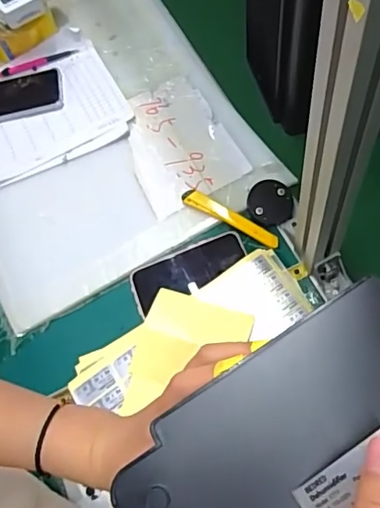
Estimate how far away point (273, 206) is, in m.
0.663
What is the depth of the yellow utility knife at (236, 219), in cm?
66.1
